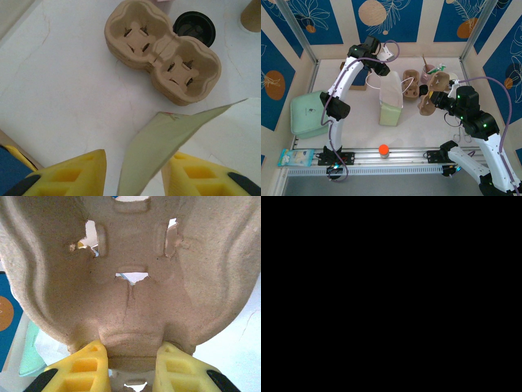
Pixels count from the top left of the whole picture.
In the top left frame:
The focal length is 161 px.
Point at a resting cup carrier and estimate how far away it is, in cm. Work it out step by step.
Position in the image: (163, 53)
Opposite edges: (111, 12), (210, 91)
Size in pixels = √((210 - 111)² + (91 - 12)²) = 127 px
Actual size ≈ 21.5 cm
Distance from the camera = focal length × actual size / size in pixels = 161 × 21.5 / 127 = 27.3 cm
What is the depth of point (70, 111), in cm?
33.5
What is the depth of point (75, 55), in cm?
35.4
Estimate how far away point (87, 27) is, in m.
0.36
